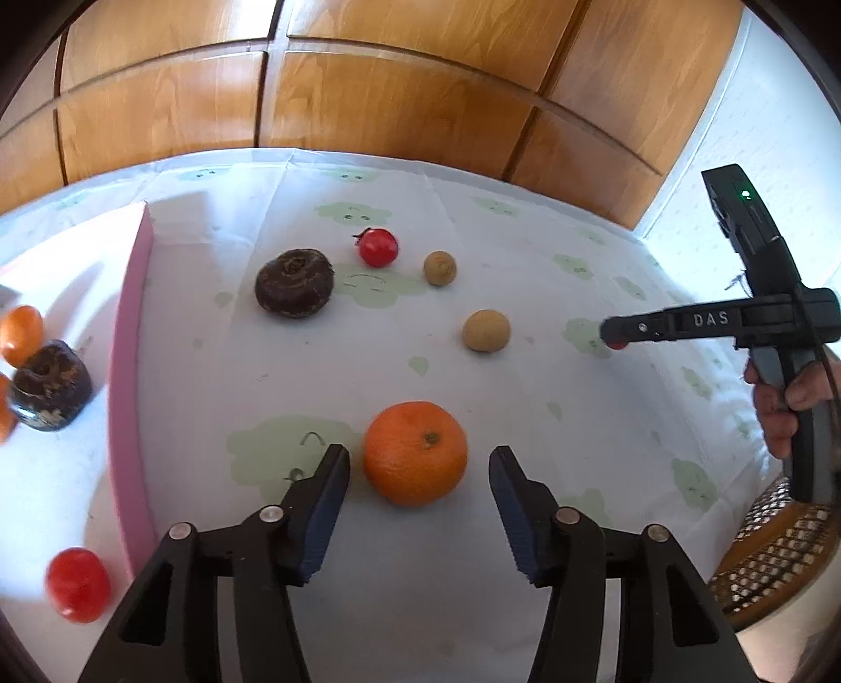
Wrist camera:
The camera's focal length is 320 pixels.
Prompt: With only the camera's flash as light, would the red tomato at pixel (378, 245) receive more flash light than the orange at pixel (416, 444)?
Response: No

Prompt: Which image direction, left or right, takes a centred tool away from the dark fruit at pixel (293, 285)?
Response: Right

